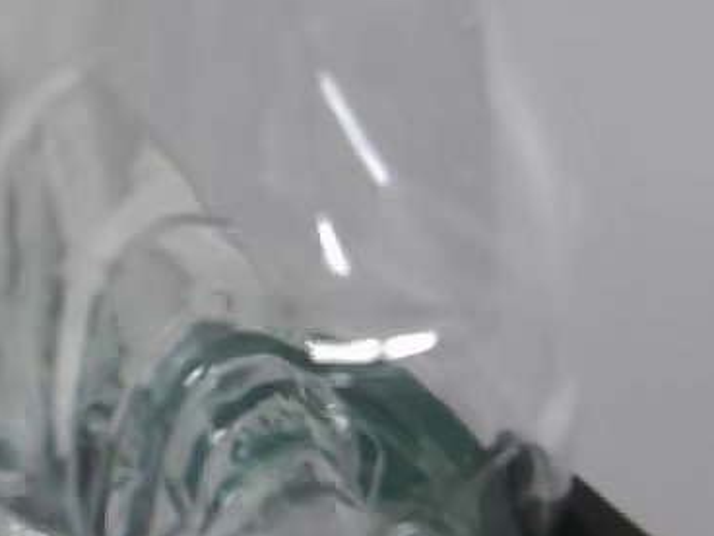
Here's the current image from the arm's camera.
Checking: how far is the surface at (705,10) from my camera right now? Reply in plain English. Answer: Looking through the camera, the surface at (705,10) is about 15.0 inches away.
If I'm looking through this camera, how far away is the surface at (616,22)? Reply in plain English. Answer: The surface at (616,22) appears at a camera distance of 15.2 inches.
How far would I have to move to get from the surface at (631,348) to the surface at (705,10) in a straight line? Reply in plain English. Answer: A straight line from the surface at (631,348) to the surface at (705,10) would be 5.2 inches long.
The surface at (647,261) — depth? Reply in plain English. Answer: The depth of the surface at (647,261) is 15.3 inches.
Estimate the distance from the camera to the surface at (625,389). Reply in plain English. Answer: The surface at (625,389) has a depth from the camera of 15.2 inches.
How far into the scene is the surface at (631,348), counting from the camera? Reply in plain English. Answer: The z-distance from the camera to the surface at (631,348) is 15.3 inches.
